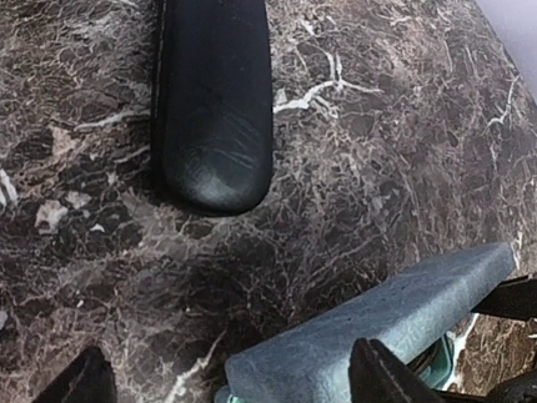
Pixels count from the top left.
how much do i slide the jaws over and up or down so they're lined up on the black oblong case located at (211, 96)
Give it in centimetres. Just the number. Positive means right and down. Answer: [-0.9, -2.5]
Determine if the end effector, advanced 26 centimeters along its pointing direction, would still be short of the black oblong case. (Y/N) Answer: N.
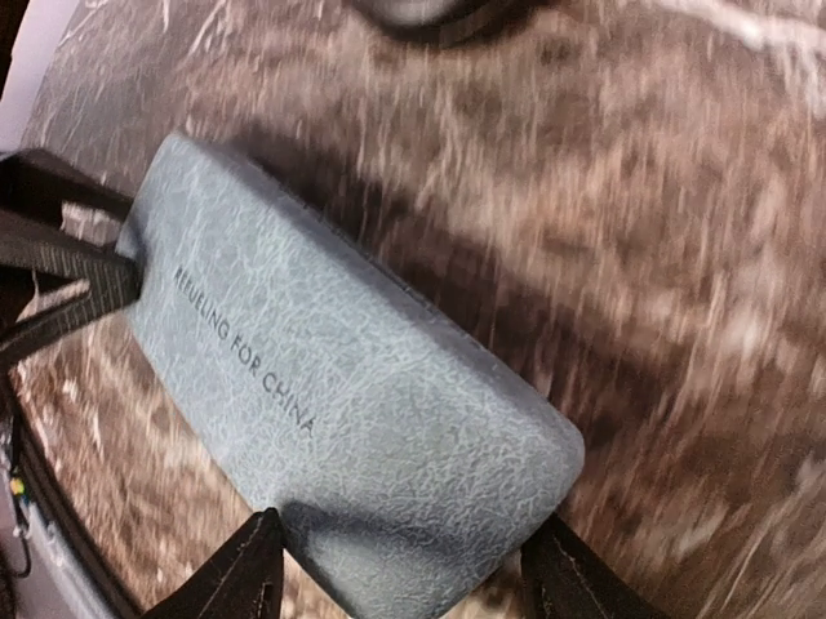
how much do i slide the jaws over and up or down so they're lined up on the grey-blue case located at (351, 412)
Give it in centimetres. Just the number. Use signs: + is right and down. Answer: [-1.0, -3.2]
